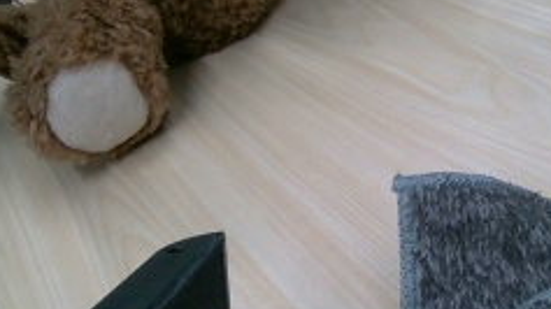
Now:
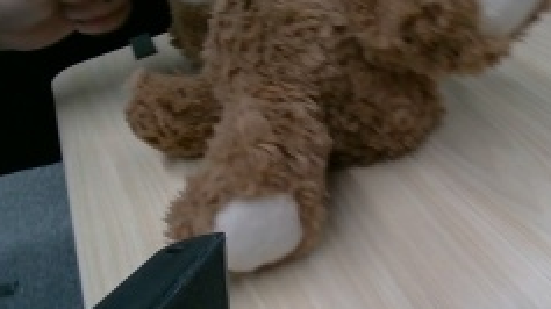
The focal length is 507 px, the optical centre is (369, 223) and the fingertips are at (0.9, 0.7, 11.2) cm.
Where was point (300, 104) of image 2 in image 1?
out of view
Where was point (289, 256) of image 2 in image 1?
[144, 131]
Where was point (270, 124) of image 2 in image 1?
out of view
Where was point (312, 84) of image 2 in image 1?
out of view
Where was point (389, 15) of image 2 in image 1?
out of view
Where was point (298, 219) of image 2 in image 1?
[136, 87]
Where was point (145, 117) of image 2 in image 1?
out of view
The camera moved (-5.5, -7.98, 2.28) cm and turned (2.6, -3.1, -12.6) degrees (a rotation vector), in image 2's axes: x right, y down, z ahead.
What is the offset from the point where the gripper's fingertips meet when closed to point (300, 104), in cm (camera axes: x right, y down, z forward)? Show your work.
Same point in image 1: out of view, so can't triangulate
Depth: about 25.5 cm
Right of the camera = (x - centre x) * depth / focal length = (300 - 369) * 25.5 / 507 = -3.5 cm
Down from the camera = (y - centre y) * depth / focal length = (104 - 223) * 25.5 / 507 = -6.0 cm
From the fingertips = (right, down, depth) - fingertips = (-3.5, -6.0, 25.5) - (0.9, 0.7, 11.2) = (-4.4, -6.7, 14.3) cm
Between the fingers? no
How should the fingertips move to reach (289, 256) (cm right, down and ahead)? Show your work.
Same point in image 1: (144, 131)
Lens distortion: small
Without the rotation = (144, 131) rotated by (-2.6, 3.1, 12.6) degrees = (200, 114)
Shift in y = 114 - 256 = -142 px
Pixels from centre = 114 - 223 = -109 px
Depth = (focal length * move down - pixels from centre * move ahead) / shift = (507 * (-7.98) - (-109) * 2.28) / (-142) = (-4045.86 - (-248.52)) / (-142) = -3797.34 / (-142) = 26.7 cm
Right of the camera = (x - centre x) * depth / focal length = (289 - 369) * 26.7 / 507 = -4.2 cm
Down from the camera = (y - centre y) * depth / focal length = (256 - 223) * 26.7 / 507 = 1.7 cm
From the fingertips = (right, down, depth) - fingertips = (-4.2, 1.7, 26.7) - (0.9, 0.7, 11.2) = (-5.1, 1.0, 15.5) cm
Between the fingers? no
